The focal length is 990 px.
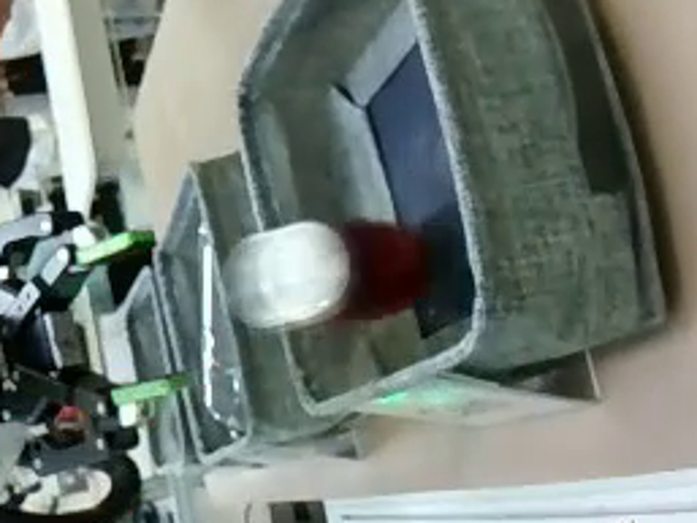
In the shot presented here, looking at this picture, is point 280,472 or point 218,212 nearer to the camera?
point 218,212

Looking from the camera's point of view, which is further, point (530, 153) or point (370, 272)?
point (370, 272)

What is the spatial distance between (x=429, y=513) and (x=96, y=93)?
5.053 ft

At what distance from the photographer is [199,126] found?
1053mm

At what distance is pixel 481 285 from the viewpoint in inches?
14.04

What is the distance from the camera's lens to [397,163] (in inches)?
23.78

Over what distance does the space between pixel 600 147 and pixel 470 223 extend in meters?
0.067

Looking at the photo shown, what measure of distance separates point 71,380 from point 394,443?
0.271 m

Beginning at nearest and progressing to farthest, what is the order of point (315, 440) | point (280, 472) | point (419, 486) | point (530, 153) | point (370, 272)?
point (530, 153) → point (370, 272) → point (419, 486) → point (315, 440) → point (280, 472)

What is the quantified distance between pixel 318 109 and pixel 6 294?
26.9 cm

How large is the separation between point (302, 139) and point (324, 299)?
0.156 metres

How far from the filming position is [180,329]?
96.2cm

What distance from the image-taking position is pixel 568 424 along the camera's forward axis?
46.0cm

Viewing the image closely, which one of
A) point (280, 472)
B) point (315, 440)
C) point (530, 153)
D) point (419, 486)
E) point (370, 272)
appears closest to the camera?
point (530, 153)

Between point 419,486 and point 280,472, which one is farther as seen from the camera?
point 280,472

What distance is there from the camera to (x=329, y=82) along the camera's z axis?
2.123 ft

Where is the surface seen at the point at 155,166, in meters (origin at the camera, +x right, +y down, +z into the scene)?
(-0.259, -0.130, 1.324)

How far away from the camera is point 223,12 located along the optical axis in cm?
90.0

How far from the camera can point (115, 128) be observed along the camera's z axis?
7.277 feet

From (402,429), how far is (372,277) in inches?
6.25

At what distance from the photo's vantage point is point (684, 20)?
13.31 inches

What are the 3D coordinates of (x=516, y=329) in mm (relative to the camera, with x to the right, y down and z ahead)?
(63, 24, 363)

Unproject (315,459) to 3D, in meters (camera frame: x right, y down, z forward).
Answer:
(-0.026, 0.174, 0.863)
